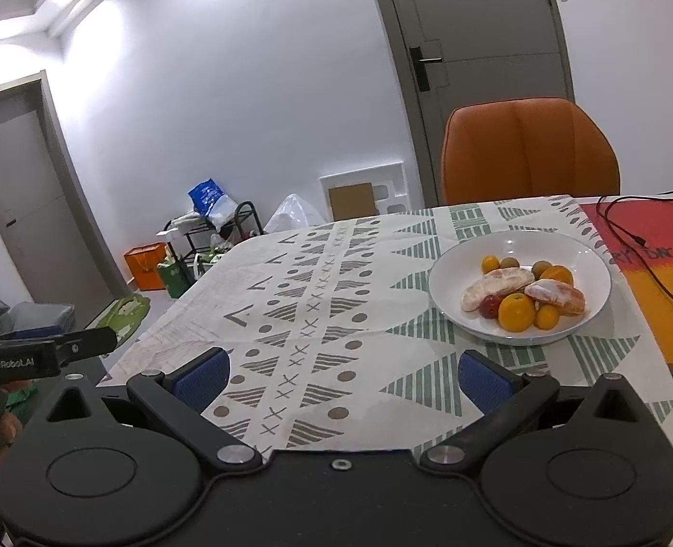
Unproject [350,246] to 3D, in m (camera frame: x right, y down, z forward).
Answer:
(0.024, -0.044, 0.595)

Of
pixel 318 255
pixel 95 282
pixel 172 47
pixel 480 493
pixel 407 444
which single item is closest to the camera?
pixel 480 493

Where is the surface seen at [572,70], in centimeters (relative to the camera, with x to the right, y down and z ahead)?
(113.4, -97.2, 123.6)

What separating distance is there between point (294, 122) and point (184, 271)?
4.106 ft

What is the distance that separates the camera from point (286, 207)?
1.857 metres

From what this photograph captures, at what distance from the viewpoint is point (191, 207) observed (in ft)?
7.301

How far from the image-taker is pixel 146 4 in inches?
60.29

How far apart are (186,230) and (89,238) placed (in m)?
1.031

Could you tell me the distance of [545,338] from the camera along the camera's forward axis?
268 millimetres

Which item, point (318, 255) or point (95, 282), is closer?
point (318, 255)

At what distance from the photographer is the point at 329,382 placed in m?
0.341

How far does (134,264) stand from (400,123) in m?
2.156

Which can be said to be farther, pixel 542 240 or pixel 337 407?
pixel 542 240

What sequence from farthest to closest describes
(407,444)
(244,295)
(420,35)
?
(420,35) > (244,295) > (407,444)

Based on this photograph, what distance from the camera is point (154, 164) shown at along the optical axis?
83.62 inches

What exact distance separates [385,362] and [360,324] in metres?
0.076

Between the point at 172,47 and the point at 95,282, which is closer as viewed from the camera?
the point at 172,47

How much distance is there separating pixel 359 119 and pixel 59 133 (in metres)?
2.276

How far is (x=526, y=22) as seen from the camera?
47.69 inches

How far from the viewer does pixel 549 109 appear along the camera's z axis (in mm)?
719

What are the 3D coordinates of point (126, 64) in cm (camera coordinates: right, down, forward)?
(-139.8, -137.0, 177.0)

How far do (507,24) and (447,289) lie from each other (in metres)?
1.625

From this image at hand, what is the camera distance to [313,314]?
450mm
